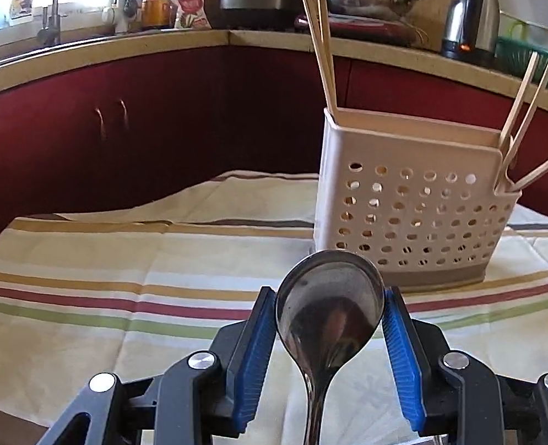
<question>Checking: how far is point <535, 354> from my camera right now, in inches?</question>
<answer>about 8.3 inches</answer>
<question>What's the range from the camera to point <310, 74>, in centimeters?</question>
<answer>about 74.1 centimeters</answer>
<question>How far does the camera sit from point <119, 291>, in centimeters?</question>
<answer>about 27.7 centimeters</answer>
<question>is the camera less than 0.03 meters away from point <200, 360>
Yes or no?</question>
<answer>no</answer>
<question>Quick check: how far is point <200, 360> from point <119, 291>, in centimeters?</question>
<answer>about 23.1 centimeters</answer>
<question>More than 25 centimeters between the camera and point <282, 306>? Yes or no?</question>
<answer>no</answer>
